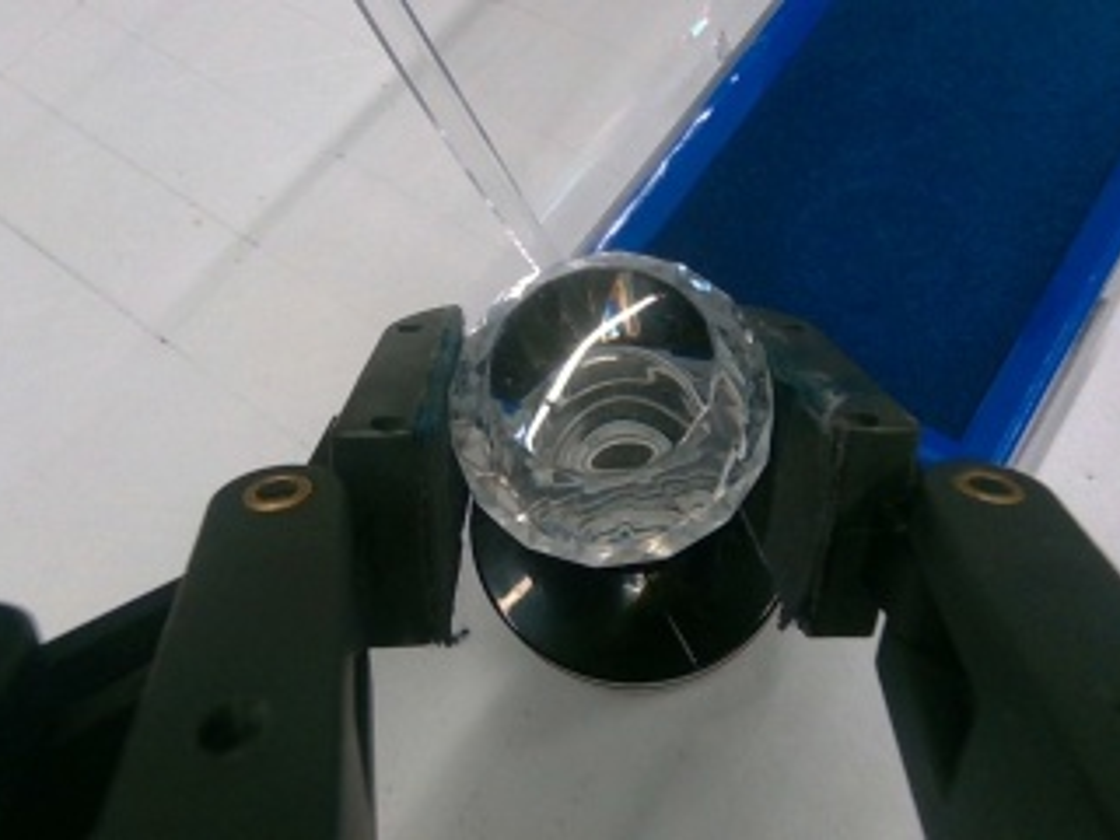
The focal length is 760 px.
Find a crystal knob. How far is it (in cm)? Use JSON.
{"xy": [610, 397], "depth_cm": 10.2}
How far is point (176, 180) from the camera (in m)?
0.185
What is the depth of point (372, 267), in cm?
16.9
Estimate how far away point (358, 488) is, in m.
0.082
